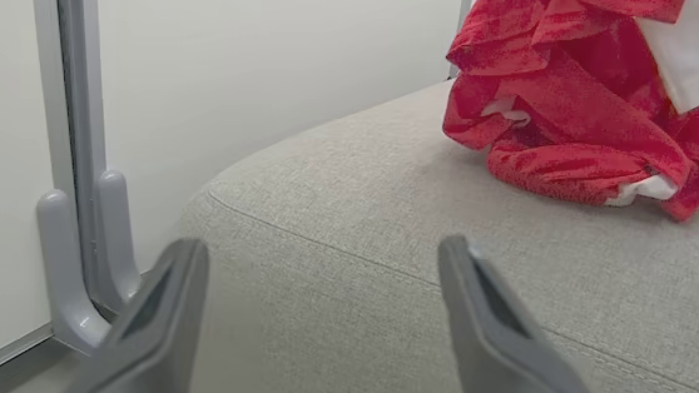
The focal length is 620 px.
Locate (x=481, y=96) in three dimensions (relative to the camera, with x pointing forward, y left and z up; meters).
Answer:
(0.435, -0.094, 0.070)

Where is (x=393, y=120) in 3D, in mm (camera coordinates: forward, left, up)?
(586, -43, 72)

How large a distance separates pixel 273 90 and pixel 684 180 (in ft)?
2.223

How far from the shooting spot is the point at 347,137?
547 millimetres

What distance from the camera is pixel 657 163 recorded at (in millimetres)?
386

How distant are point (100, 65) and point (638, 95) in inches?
21.58

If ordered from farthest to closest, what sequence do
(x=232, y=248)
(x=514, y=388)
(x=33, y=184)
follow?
(x=33, y=184) → (x=232, y=248) → (x=514, y=388)

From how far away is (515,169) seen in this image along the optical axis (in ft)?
1.373

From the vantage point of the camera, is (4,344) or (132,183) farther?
(132,183)

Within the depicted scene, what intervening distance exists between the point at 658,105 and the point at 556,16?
9.4cm

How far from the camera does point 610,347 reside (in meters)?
0.324

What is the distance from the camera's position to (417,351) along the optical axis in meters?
0.363

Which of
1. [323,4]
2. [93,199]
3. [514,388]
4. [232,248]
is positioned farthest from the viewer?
[323,4]

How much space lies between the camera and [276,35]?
3.026 feet

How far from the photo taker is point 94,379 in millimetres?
75

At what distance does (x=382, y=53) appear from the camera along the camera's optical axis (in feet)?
4.008

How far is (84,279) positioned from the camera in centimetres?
75.0

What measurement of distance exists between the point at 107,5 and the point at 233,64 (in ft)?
0.732

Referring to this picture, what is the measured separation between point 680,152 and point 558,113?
80 mm

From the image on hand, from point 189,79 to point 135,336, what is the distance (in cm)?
75.7

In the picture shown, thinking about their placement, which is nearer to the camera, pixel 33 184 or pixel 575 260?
pixel 575 260

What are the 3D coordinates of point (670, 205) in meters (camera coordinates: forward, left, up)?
(0.398, -0.209, -0.006)

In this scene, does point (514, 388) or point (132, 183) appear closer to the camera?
point (514, 388)
